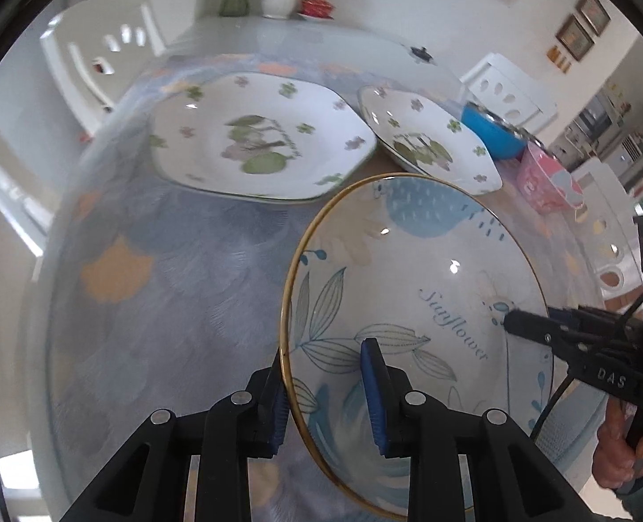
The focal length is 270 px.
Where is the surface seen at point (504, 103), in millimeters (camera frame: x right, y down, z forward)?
(558, -502, 597)

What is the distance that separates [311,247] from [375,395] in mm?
68

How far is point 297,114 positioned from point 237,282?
0.612 feet

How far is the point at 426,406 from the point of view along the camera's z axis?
0.230 ft

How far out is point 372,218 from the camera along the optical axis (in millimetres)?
148

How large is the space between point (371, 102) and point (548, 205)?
12.28 inches

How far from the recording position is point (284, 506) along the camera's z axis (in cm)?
10.6

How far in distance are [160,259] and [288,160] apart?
0.133m

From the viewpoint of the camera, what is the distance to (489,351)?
0.153 m

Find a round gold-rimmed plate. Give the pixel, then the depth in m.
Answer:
(397, 269), 0.151 m

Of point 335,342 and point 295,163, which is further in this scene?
point 295,163

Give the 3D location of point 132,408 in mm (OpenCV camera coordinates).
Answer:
(-109, 82, 111)

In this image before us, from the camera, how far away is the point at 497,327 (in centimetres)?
16.0

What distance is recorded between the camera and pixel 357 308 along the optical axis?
0.131 meters

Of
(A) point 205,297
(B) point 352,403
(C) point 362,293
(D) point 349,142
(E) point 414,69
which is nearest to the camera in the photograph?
(B) point 352,403

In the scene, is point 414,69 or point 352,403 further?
point 414,69

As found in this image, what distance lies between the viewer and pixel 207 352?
141 millimetres

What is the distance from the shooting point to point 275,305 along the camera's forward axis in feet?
0.540
